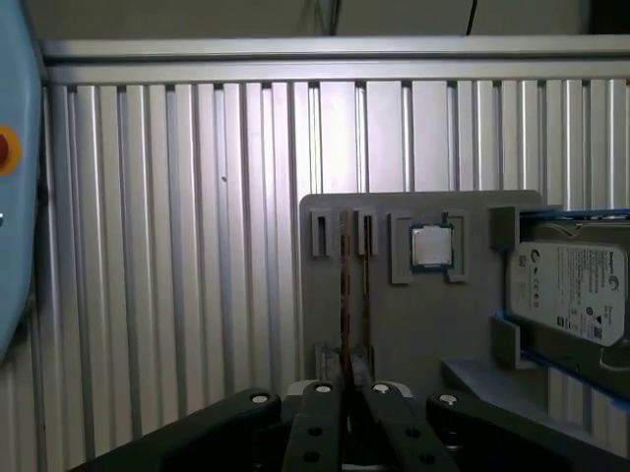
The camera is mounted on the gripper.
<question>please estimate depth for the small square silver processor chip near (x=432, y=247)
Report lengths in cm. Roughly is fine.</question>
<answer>Around 31cm.</answer>
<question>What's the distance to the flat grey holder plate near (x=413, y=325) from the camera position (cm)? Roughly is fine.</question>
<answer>The camera is 32cm from the flat grey holder plate near (x=413, y=325).</answer>
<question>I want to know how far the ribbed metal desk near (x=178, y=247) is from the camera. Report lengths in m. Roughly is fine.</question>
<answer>The ribbed metal desk near (x=178, y=247) sits about 0.32m away.</answer>
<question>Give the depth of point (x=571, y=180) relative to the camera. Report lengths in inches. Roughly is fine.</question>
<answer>Around 13in.</answer>
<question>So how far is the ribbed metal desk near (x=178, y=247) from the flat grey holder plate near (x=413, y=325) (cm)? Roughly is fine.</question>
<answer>The distance is about 21cm.</answer>
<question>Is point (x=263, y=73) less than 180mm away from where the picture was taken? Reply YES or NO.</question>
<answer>NO</answer>
